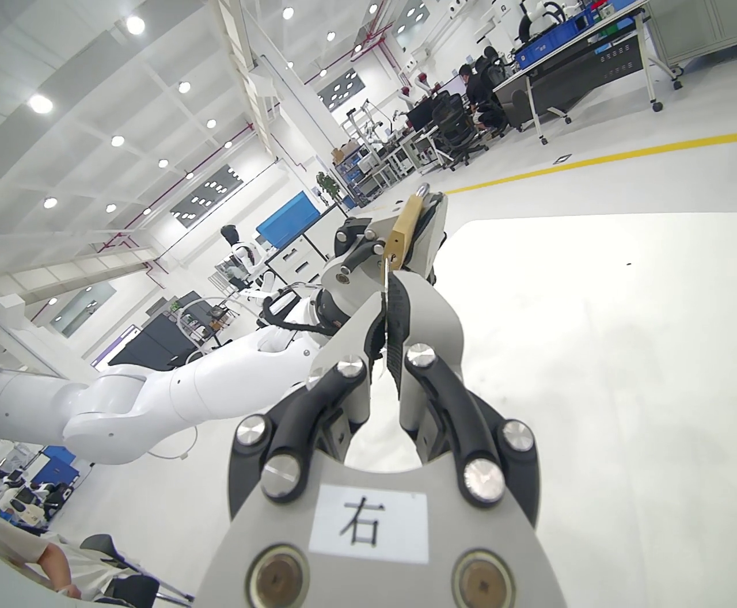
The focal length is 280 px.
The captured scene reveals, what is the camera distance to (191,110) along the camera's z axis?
4.784 metres

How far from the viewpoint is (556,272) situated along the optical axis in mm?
383

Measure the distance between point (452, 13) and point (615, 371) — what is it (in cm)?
752.4

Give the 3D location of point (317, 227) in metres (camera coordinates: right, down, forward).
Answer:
(-0.450, -0.489, 2.310)

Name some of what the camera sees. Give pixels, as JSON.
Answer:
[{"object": "silver shackle", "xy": [423, 188]}, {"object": "key", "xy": [385, 270]}]

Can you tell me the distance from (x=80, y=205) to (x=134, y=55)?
3.039m

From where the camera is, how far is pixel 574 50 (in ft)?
7.371

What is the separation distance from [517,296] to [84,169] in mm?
6145

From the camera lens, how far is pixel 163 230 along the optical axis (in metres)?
6.238

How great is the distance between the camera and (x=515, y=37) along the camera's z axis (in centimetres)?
338.2

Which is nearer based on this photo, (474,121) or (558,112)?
(558,112)

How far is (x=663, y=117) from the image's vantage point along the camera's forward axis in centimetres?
178.5

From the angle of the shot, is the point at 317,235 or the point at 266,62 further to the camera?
the point at 266,62

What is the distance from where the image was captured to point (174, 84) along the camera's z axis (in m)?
3.998

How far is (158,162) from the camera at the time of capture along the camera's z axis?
5.177m

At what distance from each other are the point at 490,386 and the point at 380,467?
0.578 feet

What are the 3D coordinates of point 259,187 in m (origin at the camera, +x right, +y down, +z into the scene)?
(-2.822, -2.458, 6.810)

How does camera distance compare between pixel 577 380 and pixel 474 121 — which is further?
pixel 474 121
